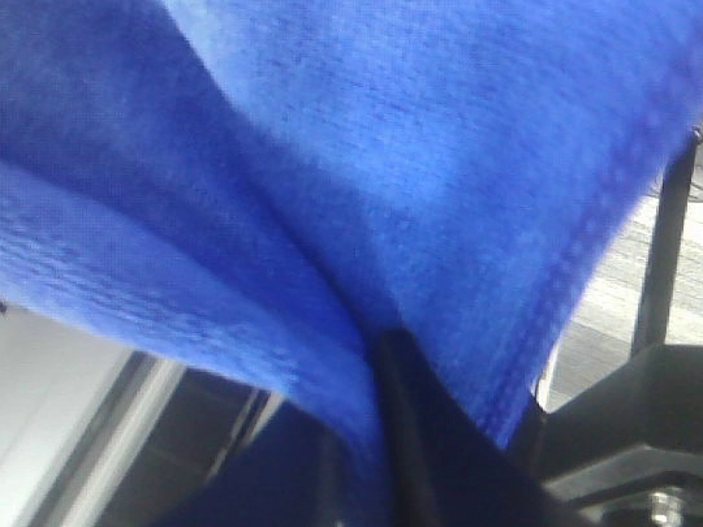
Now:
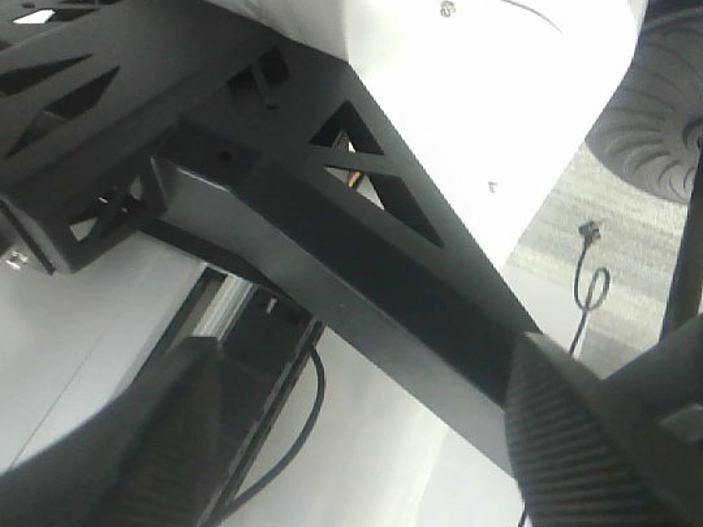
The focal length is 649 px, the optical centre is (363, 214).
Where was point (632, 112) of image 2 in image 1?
hidden
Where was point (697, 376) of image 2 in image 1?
[644, 416]
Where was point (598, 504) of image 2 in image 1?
on the gripper
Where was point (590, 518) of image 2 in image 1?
on the gripper
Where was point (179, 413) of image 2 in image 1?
on the gripper
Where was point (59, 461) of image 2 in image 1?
on the gripper
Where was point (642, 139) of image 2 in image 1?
hidden
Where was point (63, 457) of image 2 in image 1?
on the gripper
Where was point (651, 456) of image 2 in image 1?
on the gripper
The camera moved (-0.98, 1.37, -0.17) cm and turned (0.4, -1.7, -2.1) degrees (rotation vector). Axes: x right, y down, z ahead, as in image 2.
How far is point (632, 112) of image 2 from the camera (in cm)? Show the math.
Match in image 1: hidden, so can't triangulate
Estimated depth ≈ 97.4 cm
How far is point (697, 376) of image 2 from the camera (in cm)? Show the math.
Match in image 1: (644, 416)
Lens distortion: small
Without the rotation = (644, 416) rotated by (-0.4, 1.7, 2.1) degrees = (660, 434)
Parallax in y = 434 - 376 = 58 px
Pixels from centre = 434 - 214 = 220 px
Depth = (focal length * move down - pixels from centre * move ahead) / parallax = (649 * 1.37 - 220 * (-0.17)) / 58 = (889.13 - (-37.4)) / 58 = 926.53 / 58 = 16.0 cm
